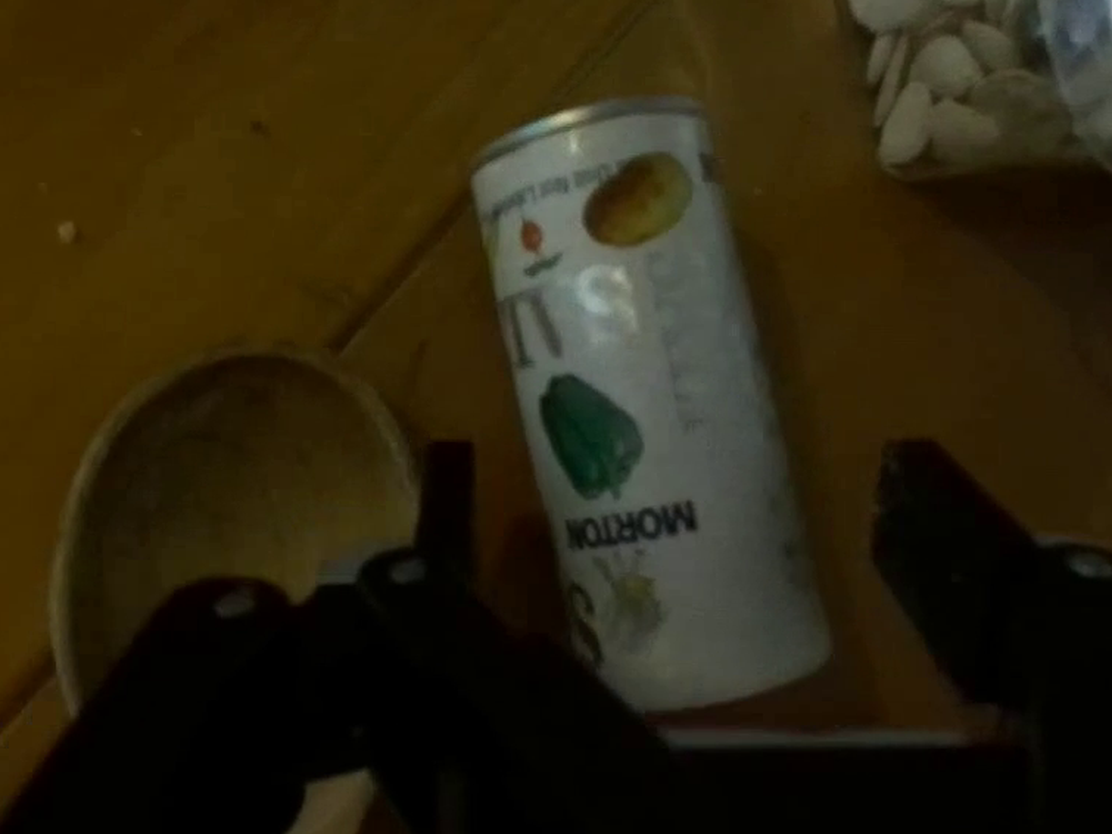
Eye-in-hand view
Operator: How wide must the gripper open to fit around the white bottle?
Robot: About 3.8 cm.
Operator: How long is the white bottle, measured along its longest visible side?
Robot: About 8.9 cm.
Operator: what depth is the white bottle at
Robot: About 15.6 cm.
